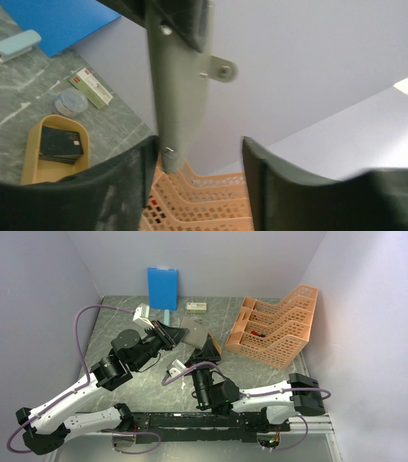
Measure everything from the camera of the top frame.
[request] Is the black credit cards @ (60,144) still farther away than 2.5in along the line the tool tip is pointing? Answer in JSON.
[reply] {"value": true}
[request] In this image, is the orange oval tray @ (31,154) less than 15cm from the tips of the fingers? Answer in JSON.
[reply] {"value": false}
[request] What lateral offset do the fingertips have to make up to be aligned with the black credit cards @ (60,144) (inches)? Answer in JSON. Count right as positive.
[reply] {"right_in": -11.3}
